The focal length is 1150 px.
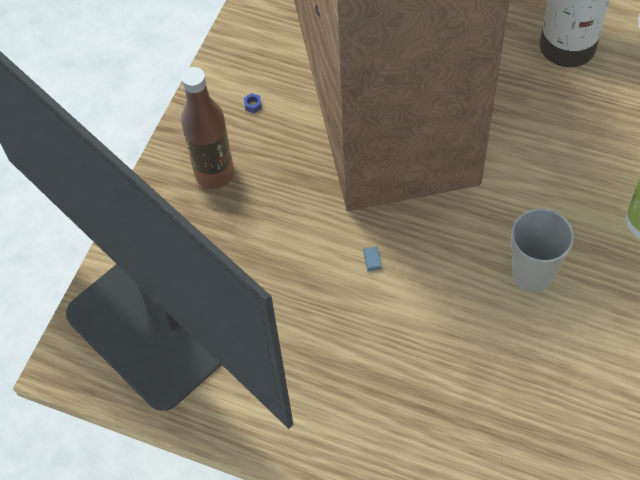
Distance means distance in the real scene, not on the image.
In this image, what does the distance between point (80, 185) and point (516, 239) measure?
587 mm

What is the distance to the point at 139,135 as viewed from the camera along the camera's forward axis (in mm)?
2852

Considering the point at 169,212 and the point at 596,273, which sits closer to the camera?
the point at 169,212

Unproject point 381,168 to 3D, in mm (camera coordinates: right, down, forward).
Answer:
(85, -99, 1584)

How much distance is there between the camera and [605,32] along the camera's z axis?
5.928ft

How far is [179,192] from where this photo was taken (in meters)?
1.692

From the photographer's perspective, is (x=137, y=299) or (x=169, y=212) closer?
(x=169, y=212)

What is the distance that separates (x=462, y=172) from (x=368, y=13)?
40.1 centimetres

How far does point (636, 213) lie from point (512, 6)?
439 millimetres

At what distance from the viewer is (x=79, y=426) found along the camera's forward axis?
97.67 inches

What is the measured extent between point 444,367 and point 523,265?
172mm

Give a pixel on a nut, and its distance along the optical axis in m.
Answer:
(252,99), 1.764 m

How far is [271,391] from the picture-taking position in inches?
51.46

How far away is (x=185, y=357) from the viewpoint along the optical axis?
155.0cm

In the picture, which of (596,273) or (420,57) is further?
(596,273)

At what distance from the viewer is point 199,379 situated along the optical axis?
153.4cm

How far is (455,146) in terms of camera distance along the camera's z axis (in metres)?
1.573

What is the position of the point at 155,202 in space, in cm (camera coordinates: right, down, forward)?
(-16.3, -3.7, 113.8)

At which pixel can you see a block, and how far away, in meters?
(372, 259), 1.612 meters
